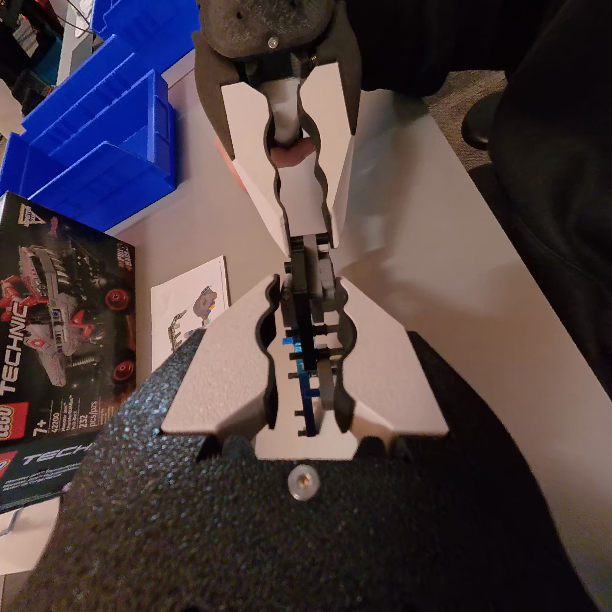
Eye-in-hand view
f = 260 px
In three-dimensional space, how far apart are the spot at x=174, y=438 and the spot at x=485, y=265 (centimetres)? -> around 23.9 centimetres
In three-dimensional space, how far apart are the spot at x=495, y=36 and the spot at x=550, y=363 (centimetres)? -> around 27.7 centimetres
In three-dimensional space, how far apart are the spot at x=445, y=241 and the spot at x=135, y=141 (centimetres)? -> around 56.2 centimetres
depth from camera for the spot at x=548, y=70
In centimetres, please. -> around 16.8 centimetres
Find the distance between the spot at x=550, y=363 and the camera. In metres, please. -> around 0.179 metres
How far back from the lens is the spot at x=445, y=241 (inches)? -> around 8.9 inches
